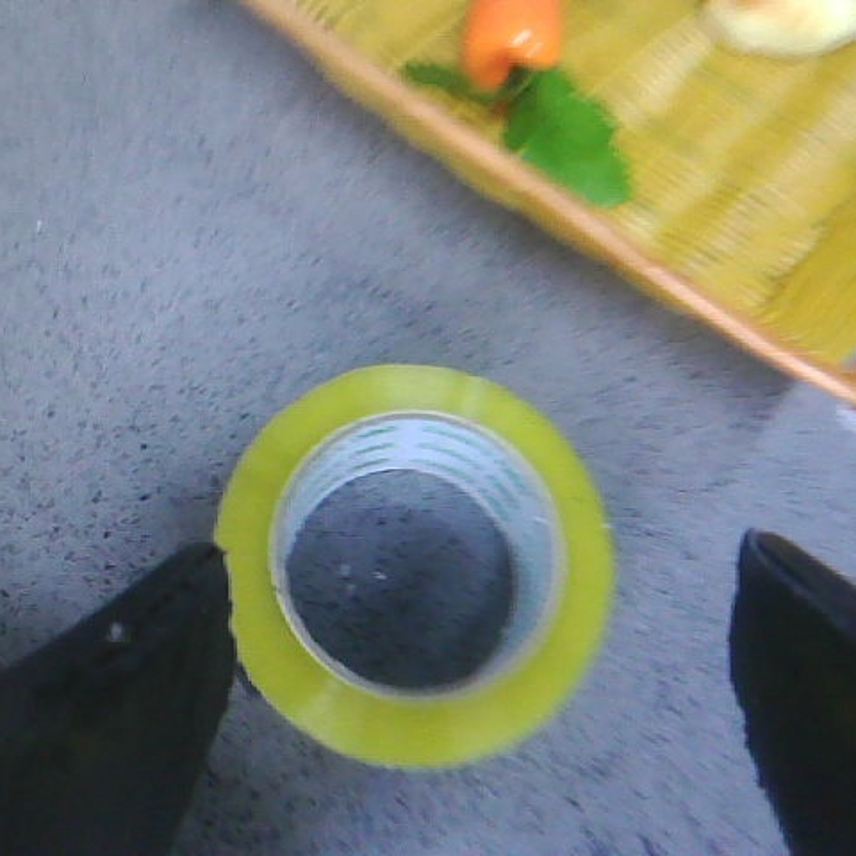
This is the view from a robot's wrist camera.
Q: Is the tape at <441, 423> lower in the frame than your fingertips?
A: no
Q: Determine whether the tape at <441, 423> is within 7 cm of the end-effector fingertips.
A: no
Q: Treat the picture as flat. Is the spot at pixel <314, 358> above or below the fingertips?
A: above
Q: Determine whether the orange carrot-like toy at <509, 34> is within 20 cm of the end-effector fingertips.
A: no
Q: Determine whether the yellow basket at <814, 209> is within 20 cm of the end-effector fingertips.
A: no
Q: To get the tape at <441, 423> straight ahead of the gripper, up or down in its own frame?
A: down
